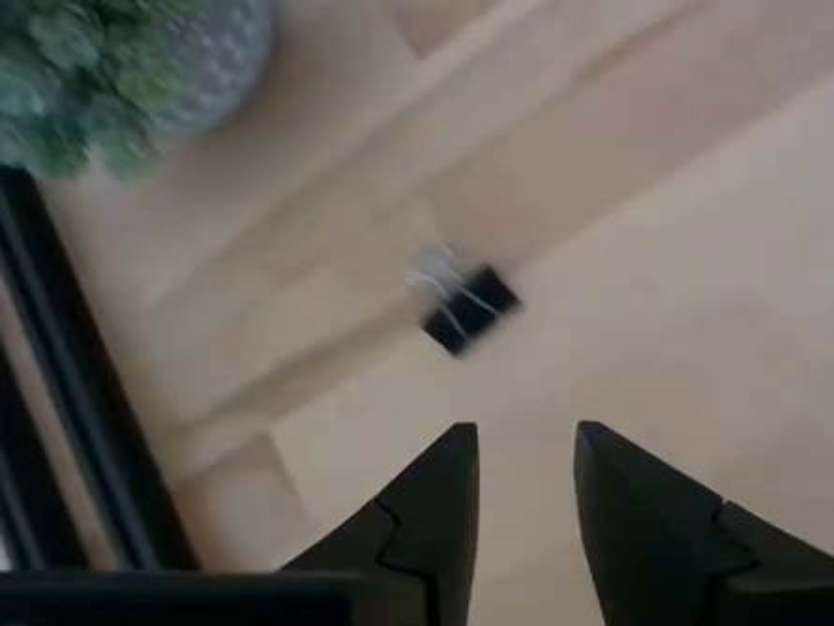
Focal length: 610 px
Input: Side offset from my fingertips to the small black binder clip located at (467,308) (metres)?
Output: left: 0.006 m
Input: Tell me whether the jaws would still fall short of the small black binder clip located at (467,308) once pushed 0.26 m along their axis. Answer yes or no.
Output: no
